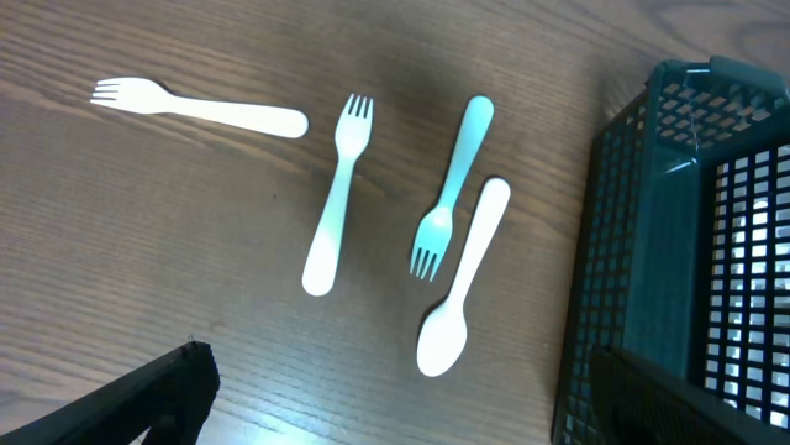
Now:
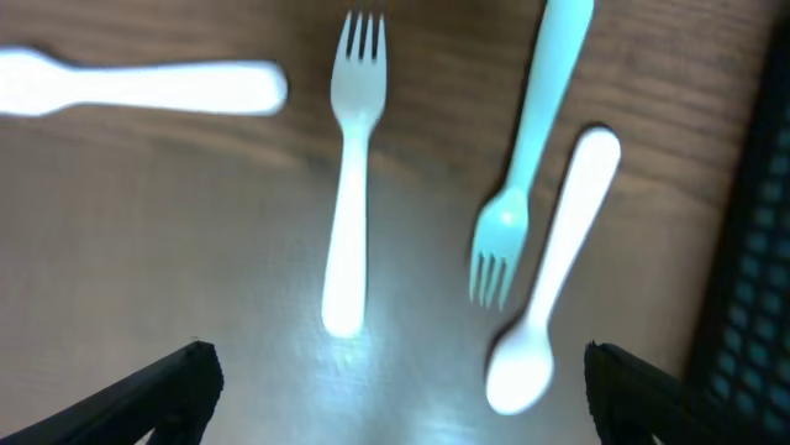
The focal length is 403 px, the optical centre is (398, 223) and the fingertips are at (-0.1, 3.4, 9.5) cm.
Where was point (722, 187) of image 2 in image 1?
[574, 226]
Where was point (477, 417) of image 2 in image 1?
[409, 375]
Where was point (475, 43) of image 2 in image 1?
[425, 121]
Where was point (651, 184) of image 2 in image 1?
[531, 219]
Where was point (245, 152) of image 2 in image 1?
[270, 161]
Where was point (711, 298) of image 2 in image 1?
[573, 297]
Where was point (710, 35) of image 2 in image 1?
[559, 138]
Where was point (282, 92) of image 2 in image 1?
[304, 127]
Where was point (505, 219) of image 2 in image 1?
[437, 222]
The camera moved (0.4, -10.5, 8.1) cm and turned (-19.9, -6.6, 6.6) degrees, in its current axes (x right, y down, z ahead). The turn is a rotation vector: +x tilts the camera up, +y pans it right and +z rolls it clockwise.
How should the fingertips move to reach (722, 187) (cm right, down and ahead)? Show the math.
Match in image 1: (574, 226)
Lens distortion: small
Without the rotation = (574, 226) rotated by (19.9, 6.6, -6.6) degrees = (639, 49)
Parallax in y = 49 − 187 = -138 px
Pixels from centre = 49 − 223 = -174 px
Depth = (focal length × move down − pixels from centre × move ahead) ÷ parallax = (403 × (-10.5) − (-174) × 8.1) ÷ (-138) = (-4231.5 − (-1409.4)) ÷ (-138) = -2822.1 ÷ (-138) = 20.4 cm
Right of the camera ≈ 16.7 cm
Down from the camera ≈ -1.8 cm
Offset = (right, down, depth) − fingertips = (16.7, -1.8, 20.4) − (-0.1, 3.4, 9.5) = (16.8, -5.2, 10.9) cm
Would the fingertips close on that exact spot? no
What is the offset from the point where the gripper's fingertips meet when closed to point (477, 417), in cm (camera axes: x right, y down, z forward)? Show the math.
Match in image 1: (409, 375)
Lens distortion: small
Without the rotation = (409, 375) rotated by (19.9, 6.6, -6.6) degrees = (463, 225)
Parallax in y = 225 − 417 = -192 px
Pixels from centre = 225 − 223 = 2 px
Depth = (focal length × move down − pixels from centre × move ahead) ÷ parallax = (403 × (-10.5) − 2 × 8.1) ÷ (-192) = (-4231.5 − 16.2) ÷ (-192) = -4247.7 ÷ (-192) = 22.1 cm
Right of the camera = (x − centre x) × depth ÷ focal length = (477 − 398) × 22.1 ÷ 403 = 4.3 cm
Down from the camera = (y − centre y) × depth ÷ focal length = (417 − 223) × 22.1 ÷ 403 = 10.6 cm
Offset = (right, down, depth) − fingertips = (4.3, 10.6, 22.1) − (-0.1, 3.4, 9.5) = (4.4, 7.2, 12.6) cm
Would the fingertips close on that exact spot? no
